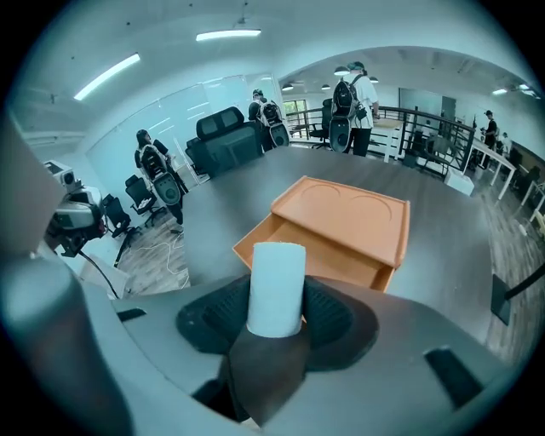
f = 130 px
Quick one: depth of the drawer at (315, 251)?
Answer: approx. 246 millimeters
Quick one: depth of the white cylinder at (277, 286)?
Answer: approx. 83 millimeters
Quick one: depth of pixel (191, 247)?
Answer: approx. 358 millimeters
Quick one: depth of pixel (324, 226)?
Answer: approx. 212 millimeters
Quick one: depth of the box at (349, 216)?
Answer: approx. 209 millimeters
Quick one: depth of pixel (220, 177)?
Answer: approx. 766 millimeters
